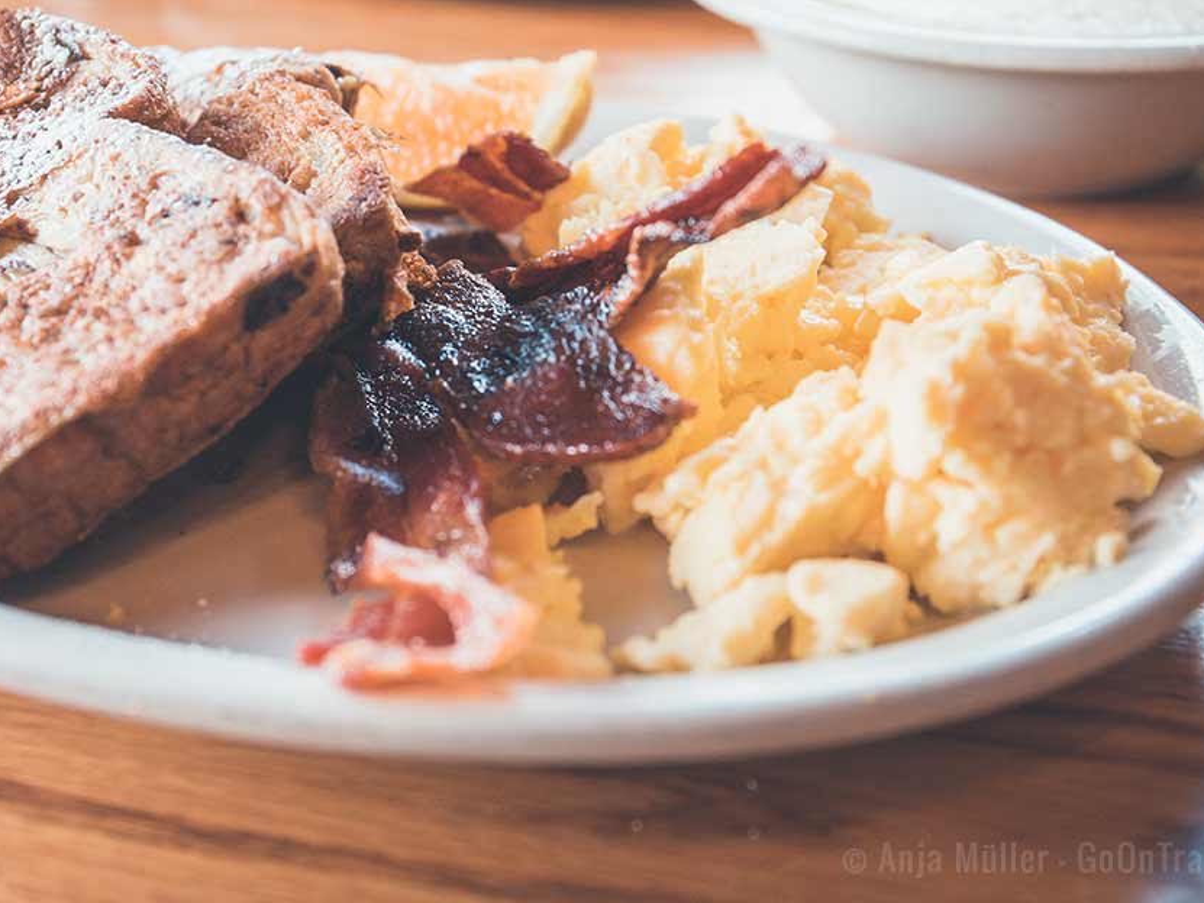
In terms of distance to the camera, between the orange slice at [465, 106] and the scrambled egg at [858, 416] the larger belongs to the orange slice.
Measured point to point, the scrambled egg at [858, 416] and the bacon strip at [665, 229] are 4.8 cm apart.
